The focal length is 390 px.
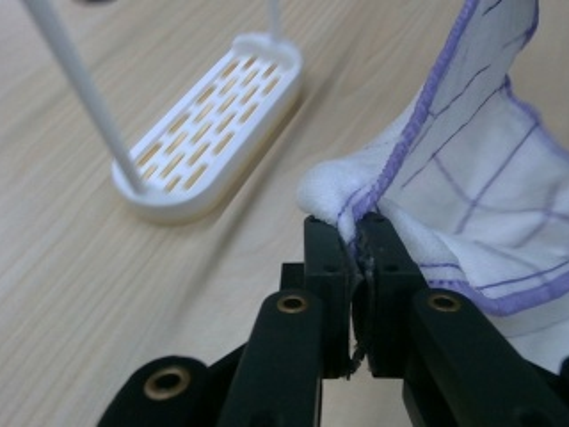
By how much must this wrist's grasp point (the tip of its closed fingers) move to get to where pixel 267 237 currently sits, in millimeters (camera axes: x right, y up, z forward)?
(-28, -7, 126)

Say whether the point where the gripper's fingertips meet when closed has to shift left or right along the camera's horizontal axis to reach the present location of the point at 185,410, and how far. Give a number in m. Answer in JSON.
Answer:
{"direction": "left", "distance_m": 0.032}

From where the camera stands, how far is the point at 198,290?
222 mm

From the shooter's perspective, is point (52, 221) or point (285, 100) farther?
point (285, 100)

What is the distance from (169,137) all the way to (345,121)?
0.410 feet

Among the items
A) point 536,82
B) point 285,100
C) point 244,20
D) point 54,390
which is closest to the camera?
point 54,390

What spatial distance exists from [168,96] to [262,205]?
122 mm

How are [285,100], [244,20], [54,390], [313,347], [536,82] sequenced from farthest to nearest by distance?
1. [244,20]
2. [536,82]
3. [285,100]
4. [54,390]
5. [313,347]

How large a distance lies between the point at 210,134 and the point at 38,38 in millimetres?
195

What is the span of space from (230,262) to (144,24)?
0.244 meters

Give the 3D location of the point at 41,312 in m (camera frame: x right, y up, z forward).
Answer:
(-0.131, -0.053, 0.218)

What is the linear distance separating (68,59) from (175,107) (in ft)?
0.429

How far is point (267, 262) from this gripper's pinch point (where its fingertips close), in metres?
0.123

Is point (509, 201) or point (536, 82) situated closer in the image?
point (509, 201)

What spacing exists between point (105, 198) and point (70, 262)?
4.5 cm

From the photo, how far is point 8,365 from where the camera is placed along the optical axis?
0.669 feet

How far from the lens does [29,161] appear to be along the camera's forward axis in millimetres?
270

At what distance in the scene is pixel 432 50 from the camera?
32.6 centimetres

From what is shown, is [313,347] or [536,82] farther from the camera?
[536,82]

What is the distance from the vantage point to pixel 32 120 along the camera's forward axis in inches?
11.37

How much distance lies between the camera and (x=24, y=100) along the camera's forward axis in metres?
0.299

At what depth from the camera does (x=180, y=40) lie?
0.335 meters

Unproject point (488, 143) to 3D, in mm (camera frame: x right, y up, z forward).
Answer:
(140, 48, 255)

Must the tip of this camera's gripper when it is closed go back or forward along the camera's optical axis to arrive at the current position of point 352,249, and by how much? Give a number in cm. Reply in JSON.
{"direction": "back", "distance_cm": 1.7}

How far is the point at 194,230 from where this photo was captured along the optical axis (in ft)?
0.792

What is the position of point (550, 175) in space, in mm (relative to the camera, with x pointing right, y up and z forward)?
(182, 26, 250)

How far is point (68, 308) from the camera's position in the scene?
21.8 cm
